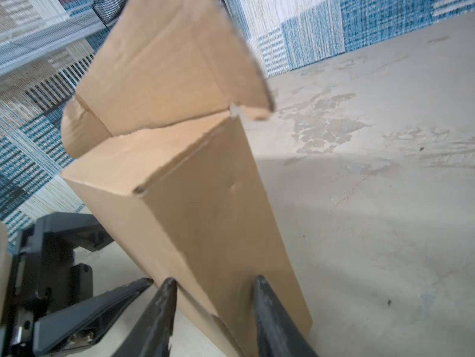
**Measure the sideways offset of the box at 163,175 from the jaws. [cm]**
For the fingers to line up with the box at 163,175, the hand should shift 1.4 centimetres left.

**In the wrist image, what vertical offset does the box at 163,175 have from the end effector's pointing axis? [cm]**
The TCP, moving up or down in the tool frame to center on the box at 163,175, needs to go 6.1 centimetres up.

**In this picture, how far from the camera is the box at 163,175? [cm]**
The depth of the box at 163,175 is 6.0 centimetres.

